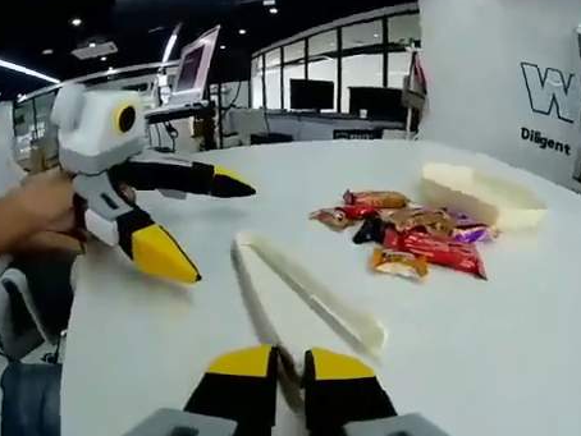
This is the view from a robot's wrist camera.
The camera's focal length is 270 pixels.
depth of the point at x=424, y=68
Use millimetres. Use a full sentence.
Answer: The point at x=424, y=68 sits 2202 millimetres from the camera.
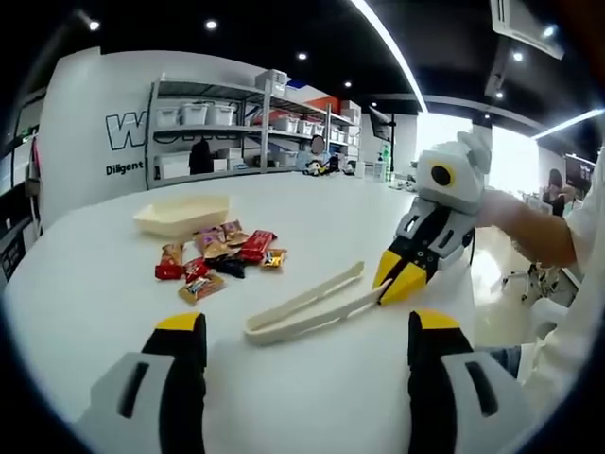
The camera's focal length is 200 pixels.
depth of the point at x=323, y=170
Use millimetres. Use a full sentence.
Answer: The point at x=323, y=170 sits 1237 millimetres from the camera.
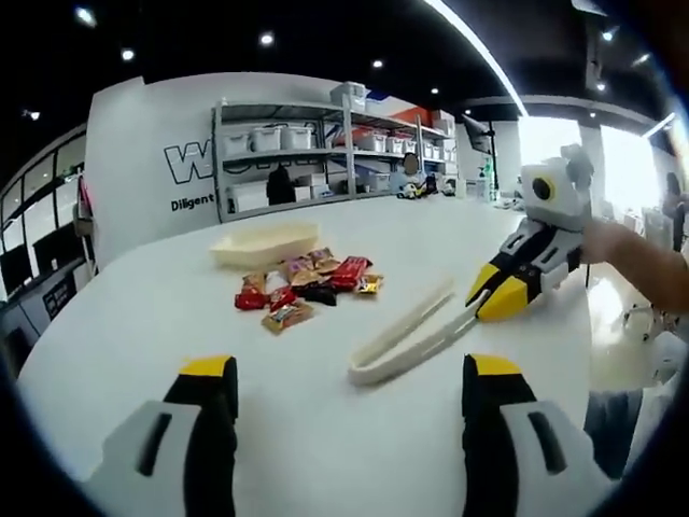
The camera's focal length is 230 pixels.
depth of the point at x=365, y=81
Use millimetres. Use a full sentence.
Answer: The point at x=365, y=81 sits 2917 millimetres from the camera.
